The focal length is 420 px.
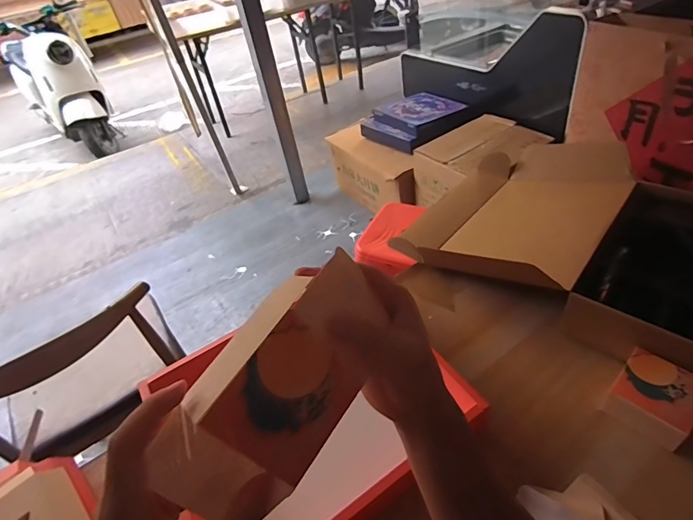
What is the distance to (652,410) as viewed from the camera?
1.528 feet

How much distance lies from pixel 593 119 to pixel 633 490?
72.9 centimetres

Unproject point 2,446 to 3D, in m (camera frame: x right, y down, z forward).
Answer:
(-0.724, 0.394, 0.930)

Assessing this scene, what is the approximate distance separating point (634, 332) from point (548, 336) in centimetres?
11.6

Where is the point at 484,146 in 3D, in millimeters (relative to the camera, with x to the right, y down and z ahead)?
(601, -490, 1771)

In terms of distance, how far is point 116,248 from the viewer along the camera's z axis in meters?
2.35

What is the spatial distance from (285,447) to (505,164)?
2.748ft

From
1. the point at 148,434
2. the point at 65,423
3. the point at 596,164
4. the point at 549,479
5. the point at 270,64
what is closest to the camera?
the point at 148,434

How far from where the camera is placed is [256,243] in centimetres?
220.0

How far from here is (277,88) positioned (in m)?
1.95

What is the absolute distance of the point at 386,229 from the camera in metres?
1.32

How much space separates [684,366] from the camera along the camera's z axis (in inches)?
19.55

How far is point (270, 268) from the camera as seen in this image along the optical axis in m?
1.99

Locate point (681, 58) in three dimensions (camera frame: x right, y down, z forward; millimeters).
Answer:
(565, -339, 668)

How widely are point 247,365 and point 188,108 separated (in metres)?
2.33

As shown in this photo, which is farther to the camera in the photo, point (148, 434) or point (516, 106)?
point (516, 106)

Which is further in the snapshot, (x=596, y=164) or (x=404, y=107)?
(x=404, y=107)

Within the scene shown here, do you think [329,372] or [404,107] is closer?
[329,372]

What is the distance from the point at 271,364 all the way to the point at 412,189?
1.66 meters

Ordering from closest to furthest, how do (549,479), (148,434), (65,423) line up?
(148,434) < (549,479) < (65,423)

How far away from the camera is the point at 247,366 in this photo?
0.853 ft

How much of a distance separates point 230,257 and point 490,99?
1.55 metres

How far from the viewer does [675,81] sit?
27.13 inches
